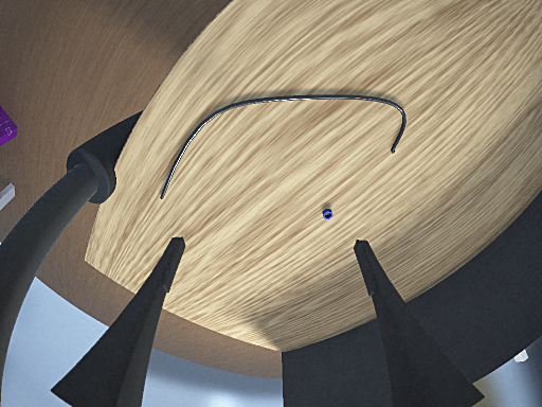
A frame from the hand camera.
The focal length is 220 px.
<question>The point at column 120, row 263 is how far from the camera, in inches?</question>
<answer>about 14.4 in</answer>
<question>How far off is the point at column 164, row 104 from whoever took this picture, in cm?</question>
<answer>about 20.3 cm</answer>
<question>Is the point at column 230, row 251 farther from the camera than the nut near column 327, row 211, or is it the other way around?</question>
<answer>the point at column 230, row 251</answer>
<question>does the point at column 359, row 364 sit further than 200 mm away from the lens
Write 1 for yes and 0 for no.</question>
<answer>1</answer>
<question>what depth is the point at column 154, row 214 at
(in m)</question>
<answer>about 0.291 m</answer>
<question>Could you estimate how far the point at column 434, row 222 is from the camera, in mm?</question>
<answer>about 306 mm</answer>
